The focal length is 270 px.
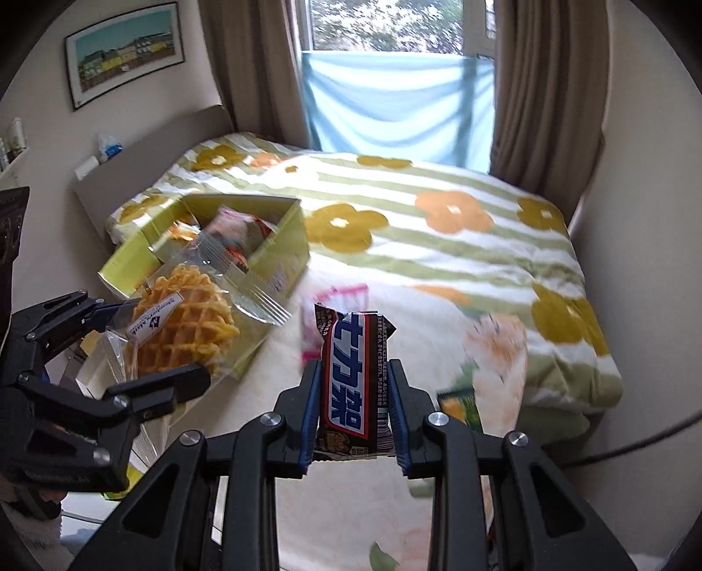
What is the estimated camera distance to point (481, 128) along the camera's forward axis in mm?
1063

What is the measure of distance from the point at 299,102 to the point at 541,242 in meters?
1.412

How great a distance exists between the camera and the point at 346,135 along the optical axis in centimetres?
137.1

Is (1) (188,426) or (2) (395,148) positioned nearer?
(1) (188,426)

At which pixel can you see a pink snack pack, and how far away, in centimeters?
(310, 338), 35.6 centimeters

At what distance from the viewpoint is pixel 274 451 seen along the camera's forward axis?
2.71 inches

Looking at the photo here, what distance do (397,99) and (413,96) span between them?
9.4 centimetres

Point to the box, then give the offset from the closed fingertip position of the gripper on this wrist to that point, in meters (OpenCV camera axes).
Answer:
[281, 259], offset (-0.094, -0.091, 0.219)

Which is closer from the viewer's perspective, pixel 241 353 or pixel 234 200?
pixel 241 353

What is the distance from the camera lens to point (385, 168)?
3.481 ft

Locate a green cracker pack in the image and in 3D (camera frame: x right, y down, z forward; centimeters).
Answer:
(461, 406), at (12.7, 12.4, 27.9)

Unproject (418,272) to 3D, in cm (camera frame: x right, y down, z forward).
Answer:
(17.4, -7.3, 68.6)

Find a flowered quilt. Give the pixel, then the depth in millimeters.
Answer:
[439, 228], 798 millimeters

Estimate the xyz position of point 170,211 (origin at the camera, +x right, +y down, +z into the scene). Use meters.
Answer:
(-0.365, -0.179, 0.434)

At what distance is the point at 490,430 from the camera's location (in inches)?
10.31

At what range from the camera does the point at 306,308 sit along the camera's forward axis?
39.6 centimetres

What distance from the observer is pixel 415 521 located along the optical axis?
0.206 meters

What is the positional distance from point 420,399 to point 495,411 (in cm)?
25.7

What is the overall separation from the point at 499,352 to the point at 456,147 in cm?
128.9

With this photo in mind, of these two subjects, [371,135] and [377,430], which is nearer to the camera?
[377,430]

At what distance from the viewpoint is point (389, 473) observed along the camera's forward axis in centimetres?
24.6
